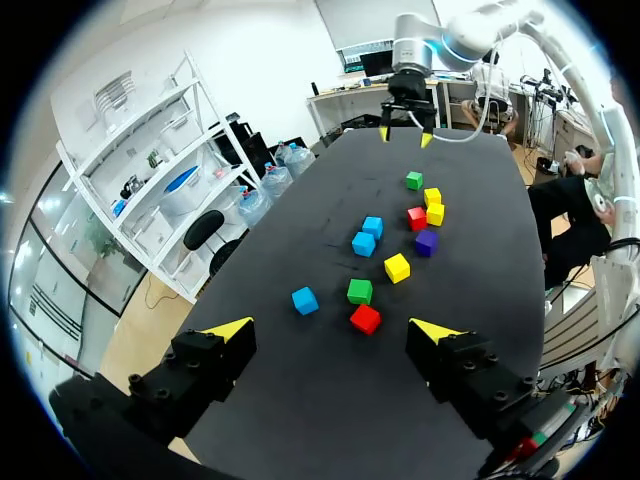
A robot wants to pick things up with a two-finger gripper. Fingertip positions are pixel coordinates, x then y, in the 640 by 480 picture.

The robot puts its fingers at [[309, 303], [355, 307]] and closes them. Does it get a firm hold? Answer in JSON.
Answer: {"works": false, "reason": "finger_hits_object"}

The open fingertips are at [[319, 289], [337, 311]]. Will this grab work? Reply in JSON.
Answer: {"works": false, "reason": "misses"}

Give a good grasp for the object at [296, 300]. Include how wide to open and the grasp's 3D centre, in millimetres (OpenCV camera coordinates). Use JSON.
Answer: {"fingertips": [[294, 310], [321, 296]], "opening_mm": 53, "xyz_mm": [-37, 98, 342]}

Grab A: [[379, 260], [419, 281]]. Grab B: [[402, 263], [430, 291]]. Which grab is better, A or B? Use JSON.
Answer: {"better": "A", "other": "finger_hits_object"}

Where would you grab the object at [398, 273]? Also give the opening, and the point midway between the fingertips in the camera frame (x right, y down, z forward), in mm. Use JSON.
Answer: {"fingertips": [[383, 279], [411, 265]], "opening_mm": 53, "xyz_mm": [110, 45, 328]}

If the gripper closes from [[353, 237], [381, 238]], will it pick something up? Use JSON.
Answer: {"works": false, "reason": "slips"}

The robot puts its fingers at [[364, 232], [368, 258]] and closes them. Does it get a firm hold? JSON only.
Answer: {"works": false, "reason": "blocked"}

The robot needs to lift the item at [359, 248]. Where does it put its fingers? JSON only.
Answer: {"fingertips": [[351, 246], [380, 246]]}

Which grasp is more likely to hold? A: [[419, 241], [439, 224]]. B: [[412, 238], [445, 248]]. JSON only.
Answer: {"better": "B", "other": "finger_hits_object"}

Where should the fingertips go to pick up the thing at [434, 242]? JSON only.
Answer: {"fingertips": [[413, 241], [440, 252]]}

